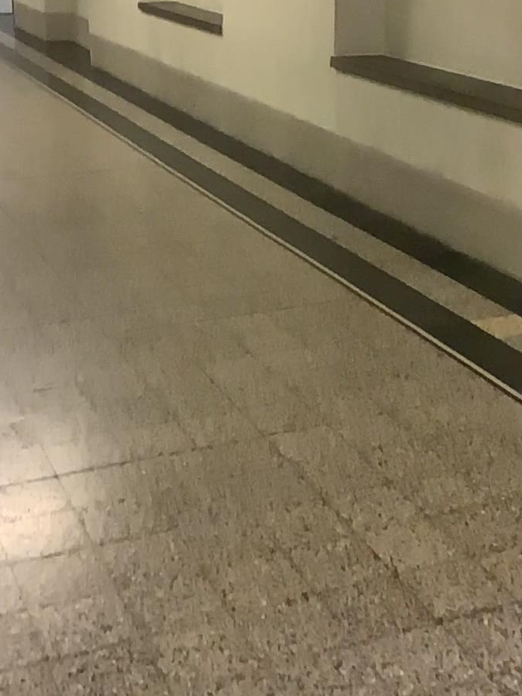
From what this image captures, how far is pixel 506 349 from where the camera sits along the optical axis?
4204mm

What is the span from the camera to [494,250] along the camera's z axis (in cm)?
496

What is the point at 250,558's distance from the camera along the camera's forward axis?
2930 mm

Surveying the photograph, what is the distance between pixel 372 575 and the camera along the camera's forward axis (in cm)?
286

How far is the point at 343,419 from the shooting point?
3.66 metres

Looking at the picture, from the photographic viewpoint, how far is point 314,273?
4.98m

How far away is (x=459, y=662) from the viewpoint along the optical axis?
2549 millimetres

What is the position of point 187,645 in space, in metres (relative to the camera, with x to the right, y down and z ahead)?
(-0.15, 0.61, 2.62)

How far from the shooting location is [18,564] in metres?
2.92

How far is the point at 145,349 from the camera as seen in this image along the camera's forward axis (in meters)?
4.18
